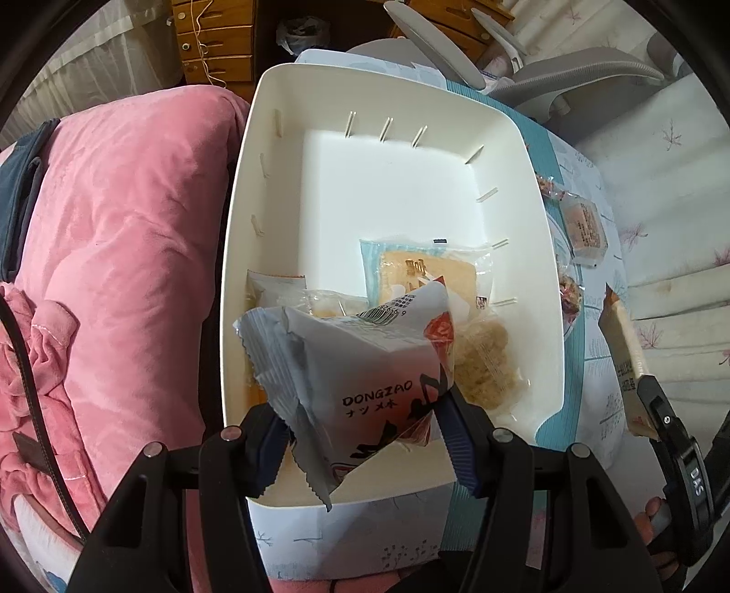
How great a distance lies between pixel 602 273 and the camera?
0.360 metres

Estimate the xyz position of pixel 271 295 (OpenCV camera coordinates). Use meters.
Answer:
(-0.064, -0.010, 0.188)

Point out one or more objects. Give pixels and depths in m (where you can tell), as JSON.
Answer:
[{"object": "grey chair", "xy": [593, 78]}, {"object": "clear biscuit packet", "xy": [424, 274]}, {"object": "white bin", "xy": [393, 183], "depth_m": 0.263}, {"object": "pink blanket", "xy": [114, 251]}, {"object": "crumbly snack packet", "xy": [488, 365], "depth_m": 0.199}, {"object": "grey-white packet printed DONGZAO", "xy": [365, 365], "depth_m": 0.088}]

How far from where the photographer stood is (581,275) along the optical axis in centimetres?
33.6

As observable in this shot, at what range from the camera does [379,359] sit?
0.089m

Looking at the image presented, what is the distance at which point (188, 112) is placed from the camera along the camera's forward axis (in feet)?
1.080

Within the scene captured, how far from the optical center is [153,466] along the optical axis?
5.3cm

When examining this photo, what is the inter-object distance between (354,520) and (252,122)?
345 mm

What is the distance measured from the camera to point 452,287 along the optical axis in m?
0.231

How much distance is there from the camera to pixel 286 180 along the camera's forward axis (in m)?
0.238

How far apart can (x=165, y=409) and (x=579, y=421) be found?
628 mm

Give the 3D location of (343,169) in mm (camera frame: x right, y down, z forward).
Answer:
(-20, -137, 253)

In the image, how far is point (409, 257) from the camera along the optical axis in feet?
0.759

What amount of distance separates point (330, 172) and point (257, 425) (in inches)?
9.45

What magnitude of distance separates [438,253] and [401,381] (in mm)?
181

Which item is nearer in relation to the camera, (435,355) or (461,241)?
(435,355)

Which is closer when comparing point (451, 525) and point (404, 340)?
point (404, 340)

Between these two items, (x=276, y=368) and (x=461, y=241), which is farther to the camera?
(x=461, y=241)
